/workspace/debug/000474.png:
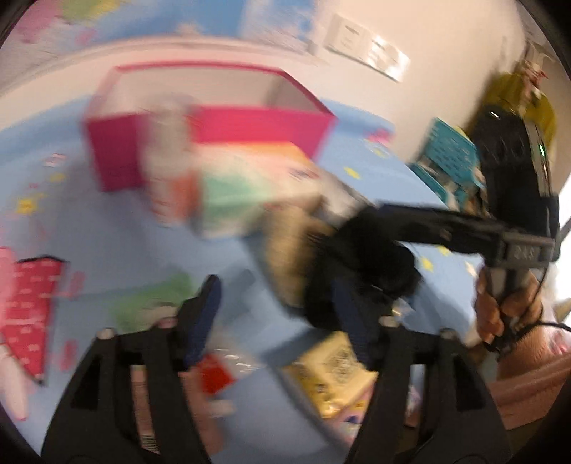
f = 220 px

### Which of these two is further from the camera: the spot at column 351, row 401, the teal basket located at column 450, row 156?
The teal basket located at column 450, row 156.

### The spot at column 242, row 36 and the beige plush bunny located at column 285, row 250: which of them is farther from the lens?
The spot at column 242, row 36.

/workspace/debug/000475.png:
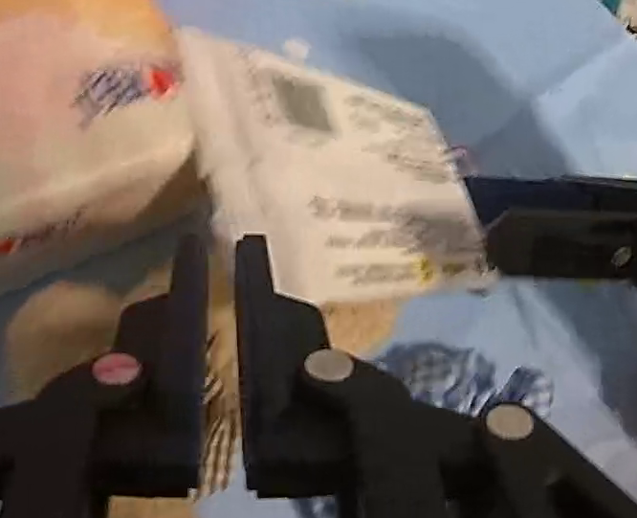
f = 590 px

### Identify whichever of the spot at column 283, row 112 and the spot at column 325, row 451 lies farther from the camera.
The spot at column 283, row 112.

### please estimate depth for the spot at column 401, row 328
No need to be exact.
Approx. 205 millimetres.

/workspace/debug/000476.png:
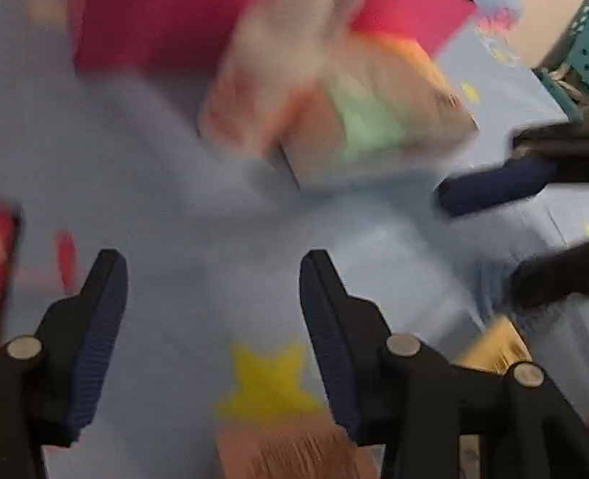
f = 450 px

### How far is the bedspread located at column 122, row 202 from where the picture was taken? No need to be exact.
Approx. 189 millimetres.

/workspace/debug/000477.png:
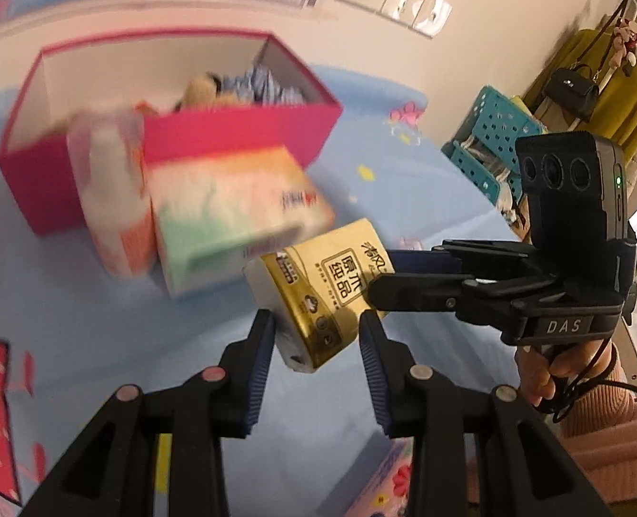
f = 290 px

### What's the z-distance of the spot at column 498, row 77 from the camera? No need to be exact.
Approx. 627 millimetres.

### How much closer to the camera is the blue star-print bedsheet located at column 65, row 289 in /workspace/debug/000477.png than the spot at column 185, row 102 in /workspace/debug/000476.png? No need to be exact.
83 millimetres.

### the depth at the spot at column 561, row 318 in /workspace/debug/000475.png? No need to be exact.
Approx. 238 millimetres.

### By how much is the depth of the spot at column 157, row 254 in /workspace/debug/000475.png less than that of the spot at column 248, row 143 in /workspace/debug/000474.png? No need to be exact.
41 millimetres.

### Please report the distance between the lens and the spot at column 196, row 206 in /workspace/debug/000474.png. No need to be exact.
Approx. 190 millimetres.

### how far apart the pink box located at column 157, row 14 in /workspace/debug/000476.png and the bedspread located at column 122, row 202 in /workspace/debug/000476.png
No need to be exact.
Approx. 96 millimetres.

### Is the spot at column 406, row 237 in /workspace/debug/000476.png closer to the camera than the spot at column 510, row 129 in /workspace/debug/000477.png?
Yes.

